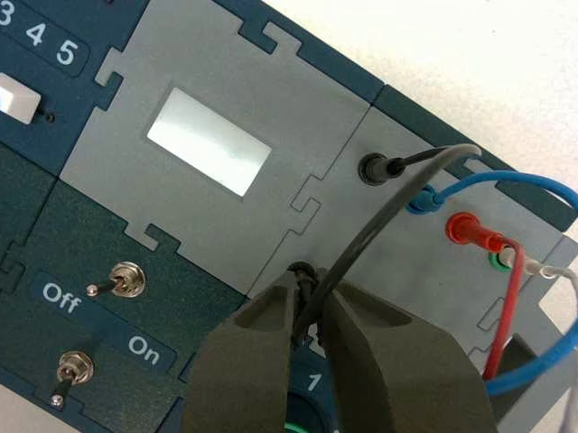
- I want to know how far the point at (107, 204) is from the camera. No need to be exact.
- 0.17 m or so.
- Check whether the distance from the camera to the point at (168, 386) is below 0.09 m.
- No.
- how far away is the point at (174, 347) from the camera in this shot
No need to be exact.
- That's 0.18 m.
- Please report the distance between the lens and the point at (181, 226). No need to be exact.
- Close to 0.17 m.
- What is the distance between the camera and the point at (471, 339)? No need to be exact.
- 0.17 m from the camera.
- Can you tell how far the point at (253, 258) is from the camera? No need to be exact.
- 0.17 m.
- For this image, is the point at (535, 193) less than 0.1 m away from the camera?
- No.
